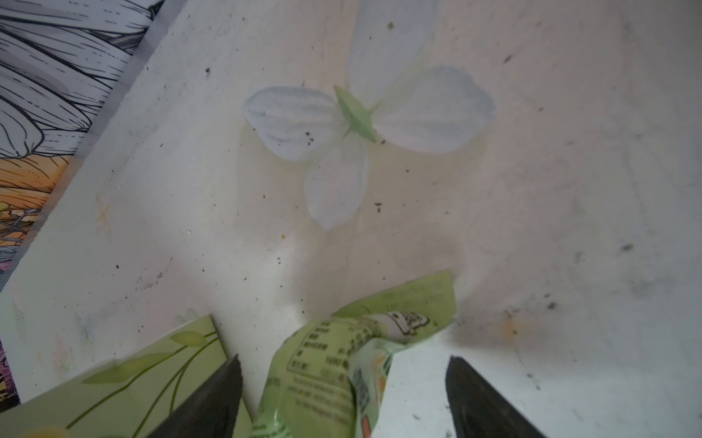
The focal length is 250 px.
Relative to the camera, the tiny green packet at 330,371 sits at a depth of 0.07m.
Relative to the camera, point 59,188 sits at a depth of 0.29m.
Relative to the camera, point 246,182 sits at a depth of 0.14m.
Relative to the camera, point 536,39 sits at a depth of 0.08m.
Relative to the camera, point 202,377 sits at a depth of 0.15m.
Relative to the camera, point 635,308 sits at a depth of 0.08m.
